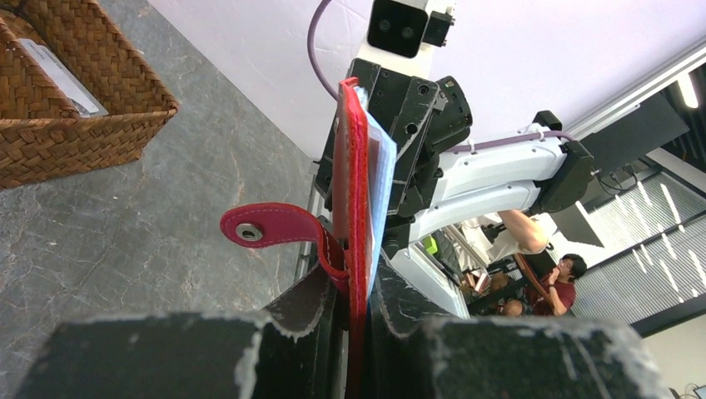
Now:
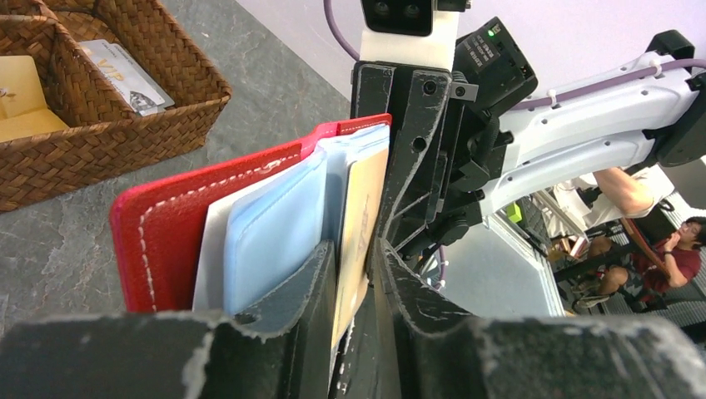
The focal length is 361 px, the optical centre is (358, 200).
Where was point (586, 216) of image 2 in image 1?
[489, 251]
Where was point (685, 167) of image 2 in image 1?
[562, 207]
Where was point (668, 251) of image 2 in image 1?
[551, 284]
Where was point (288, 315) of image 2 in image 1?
on the gripper
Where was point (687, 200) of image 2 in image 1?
[568, 238]
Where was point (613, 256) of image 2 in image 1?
[509, 290]
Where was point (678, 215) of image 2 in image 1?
[557, 253]
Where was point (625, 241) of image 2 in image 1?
[519, 276]
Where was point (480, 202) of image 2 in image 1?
[411, 225]
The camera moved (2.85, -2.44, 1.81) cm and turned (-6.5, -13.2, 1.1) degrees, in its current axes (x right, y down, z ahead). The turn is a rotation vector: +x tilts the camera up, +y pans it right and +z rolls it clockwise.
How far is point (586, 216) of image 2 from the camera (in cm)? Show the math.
Same point in image 1: (489, 251)
Lens distortion: small
With the camera's turn undone = (489, 251) rotated by (6.5, 13.2, -1.1) degrees = (593, 210)
Parallax in x = 593 - 586 = 7 px, too small to triangulate
Depth: about 133.0 cm
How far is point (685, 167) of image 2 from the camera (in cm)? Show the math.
Same point in image 1: (562, 207)
Lens distortion: small
With the camera's turn undone = (562, 207) rotated by (6.5, 13.2, -1.1) degrees = (692, 158)
Parallax in y = 158 - 167 = -9 px, too small to triangulate
Depth: about 88.2 cm
